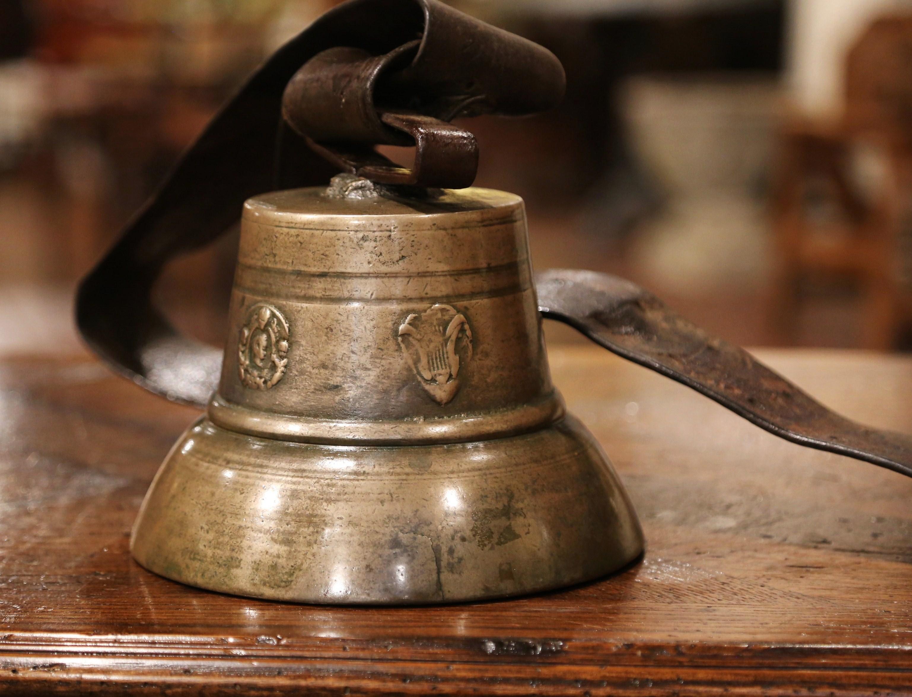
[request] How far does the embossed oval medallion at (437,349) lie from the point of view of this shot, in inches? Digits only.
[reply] 24.9
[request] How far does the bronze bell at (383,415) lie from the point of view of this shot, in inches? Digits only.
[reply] 24.9
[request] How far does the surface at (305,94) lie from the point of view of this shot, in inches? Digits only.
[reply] 26.4
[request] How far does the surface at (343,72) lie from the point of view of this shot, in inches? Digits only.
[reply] 25.8
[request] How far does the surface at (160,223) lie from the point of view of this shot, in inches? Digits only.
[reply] 31.0
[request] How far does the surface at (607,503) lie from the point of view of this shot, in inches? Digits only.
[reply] 26.2
